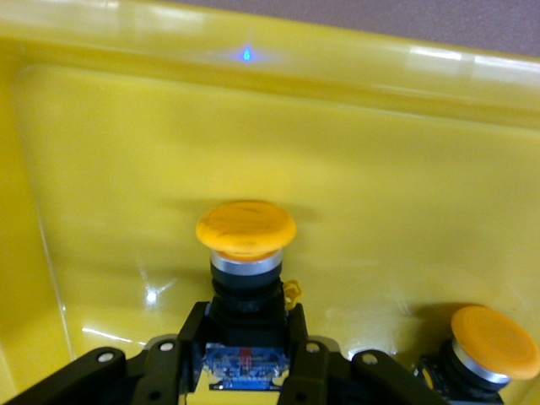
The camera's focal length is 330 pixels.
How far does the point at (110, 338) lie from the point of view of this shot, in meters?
0.181
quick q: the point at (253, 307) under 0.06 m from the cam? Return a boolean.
false
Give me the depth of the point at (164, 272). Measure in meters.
0.161
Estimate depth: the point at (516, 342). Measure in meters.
0.158
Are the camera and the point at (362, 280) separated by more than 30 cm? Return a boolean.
false
